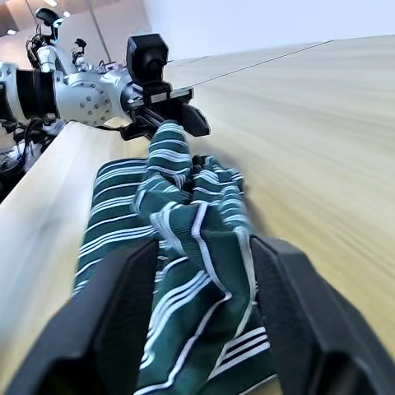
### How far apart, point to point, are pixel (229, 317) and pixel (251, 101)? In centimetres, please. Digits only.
45.7

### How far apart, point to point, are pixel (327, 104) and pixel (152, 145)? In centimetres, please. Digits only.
28.7

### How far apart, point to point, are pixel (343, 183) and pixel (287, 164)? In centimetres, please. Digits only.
6.7

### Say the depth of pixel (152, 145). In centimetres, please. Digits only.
22.9

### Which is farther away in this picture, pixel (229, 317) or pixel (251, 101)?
pixel (251, 101)

